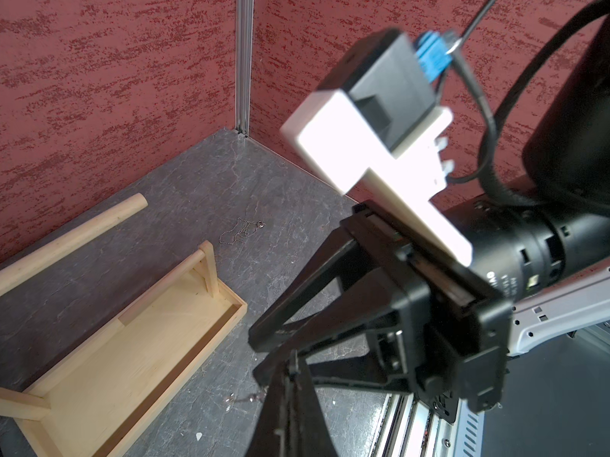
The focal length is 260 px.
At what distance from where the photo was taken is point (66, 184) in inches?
19.34

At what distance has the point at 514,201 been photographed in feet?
0.450

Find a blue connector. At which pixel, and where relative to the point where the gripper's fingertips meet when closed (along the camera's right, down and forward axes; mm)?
(432, 55), offset (51, -108, -1)

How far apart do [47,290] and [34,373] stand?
5.21 inches

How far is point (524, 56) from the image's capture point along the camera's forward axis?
463 mm

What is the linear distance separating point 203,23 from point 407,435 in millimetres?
874

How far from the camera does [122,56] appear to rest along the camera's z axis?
0.466 metres

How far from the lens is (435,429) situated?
17.66 inches

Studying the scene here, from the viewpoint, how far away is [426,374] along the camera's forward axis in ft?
0.400

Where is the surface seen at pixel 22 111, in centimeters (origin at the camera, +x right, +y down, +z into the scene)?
(-44.8, -17.4, 37.9)

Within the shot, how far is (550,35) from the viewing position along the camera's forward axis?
0.435 metres

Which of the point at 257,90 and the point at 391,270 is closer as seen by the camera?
the point at 391,270

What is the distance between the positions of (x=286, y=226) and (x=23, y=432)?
0.518 metres

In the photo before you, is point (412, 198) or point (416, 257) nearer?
point (412, 198)

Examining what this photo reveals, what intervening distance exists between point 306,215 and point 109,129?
1.544 feet

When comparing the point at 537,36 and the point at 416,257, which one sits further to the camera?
the point at 537,36

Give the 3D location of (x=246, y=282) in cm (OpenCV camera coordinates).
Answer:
(-12.5, 10.6, 53.1)

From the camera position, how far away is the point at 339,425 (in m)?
0.423
